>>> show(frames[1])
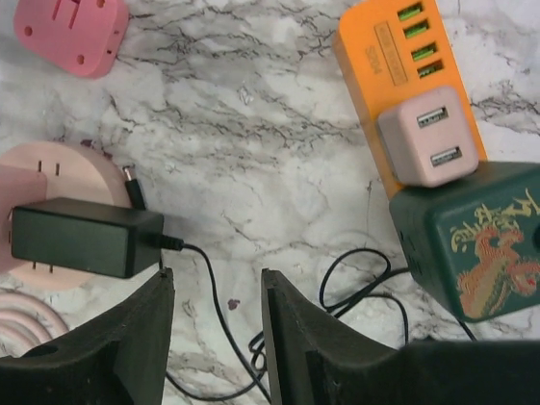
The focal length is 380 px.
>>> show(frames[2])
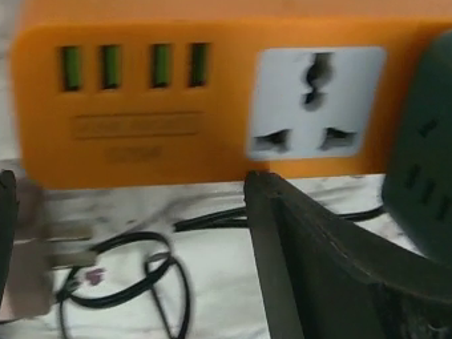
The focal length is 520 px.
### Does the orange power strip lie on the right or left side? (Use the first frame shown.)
right

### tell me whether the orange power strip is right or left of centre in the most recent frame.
left

